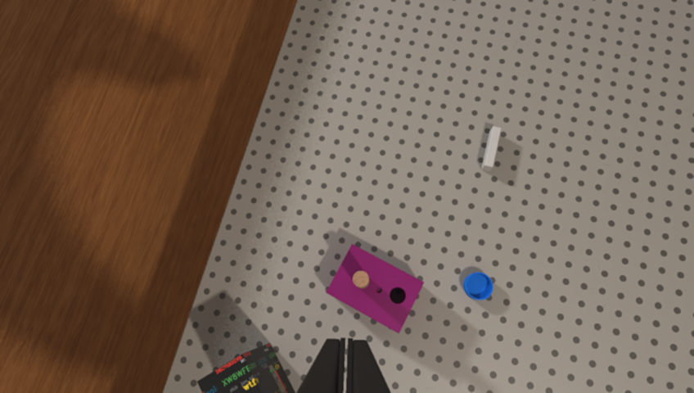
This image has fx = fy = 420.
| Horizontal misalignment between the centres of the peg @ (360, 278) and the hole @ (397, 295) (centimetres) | 4.6 cm |
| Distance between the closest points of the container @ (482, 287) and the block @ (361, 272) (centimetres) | 5.5 cm |
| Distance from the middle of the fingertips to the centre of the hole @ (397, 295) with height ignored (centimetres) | 4.7 cm |
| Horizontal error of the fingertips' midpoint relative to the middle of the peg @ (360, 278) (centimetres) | 4.3 cm |
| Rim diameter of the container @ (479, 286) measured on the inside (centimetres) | 3.2 cm |
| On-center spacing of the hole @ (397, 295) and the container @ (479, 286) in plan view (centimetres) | 10.5 cm |
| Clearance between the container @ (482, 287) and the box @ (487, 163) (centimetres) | 14.0 cm |
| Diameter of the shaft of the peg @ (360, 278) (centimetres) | 1.8 cm |
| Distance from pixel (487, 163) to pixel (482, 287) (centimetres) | 16.4 cm |
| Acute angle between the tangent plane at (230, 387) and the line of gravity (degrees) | 90° |
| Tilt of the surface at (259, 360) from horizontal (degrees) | 90° |
